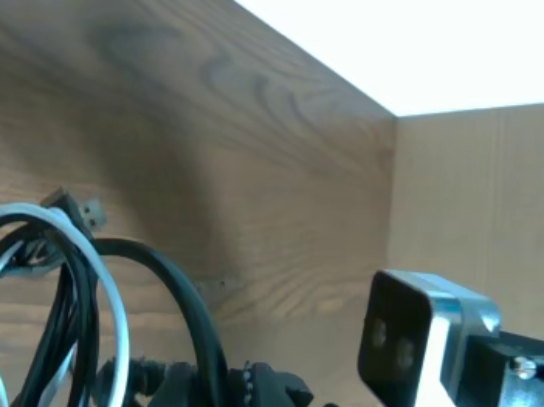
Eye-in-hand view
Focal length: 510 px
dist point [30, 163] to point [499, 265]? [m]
About 0.763 meters
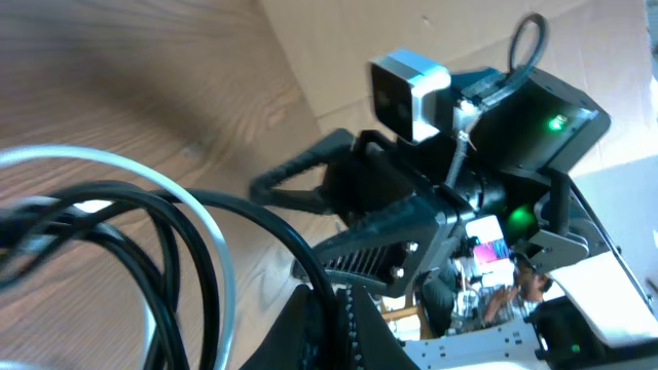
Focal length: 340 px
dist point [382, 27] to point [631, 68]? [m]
About 0.567 meters
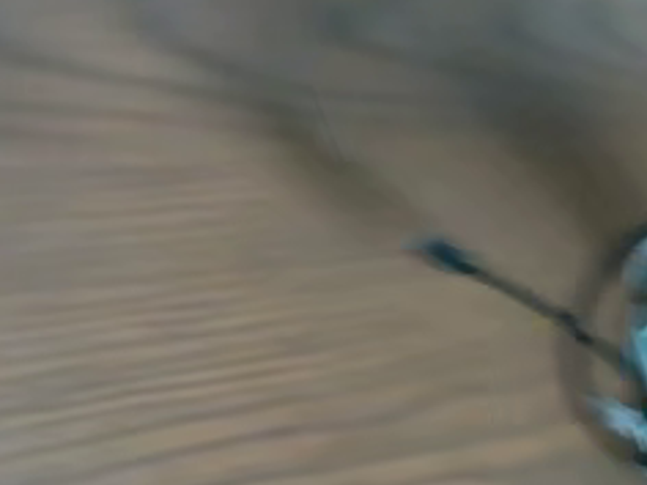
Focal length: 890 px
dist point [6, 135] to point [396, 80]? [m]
About 0.199 meters
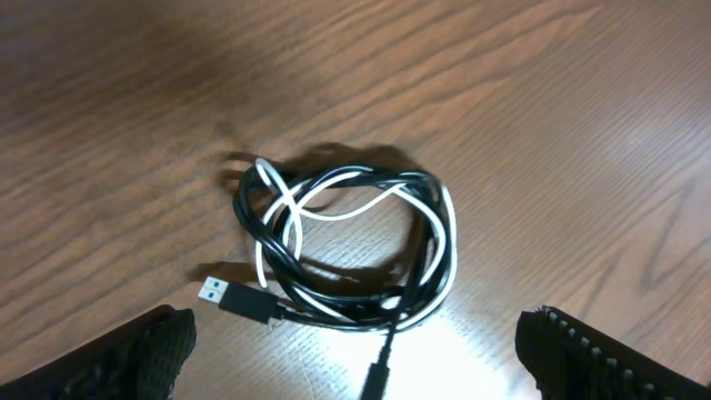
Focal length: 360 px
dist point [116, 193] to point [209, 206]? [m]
About 0.044 meters
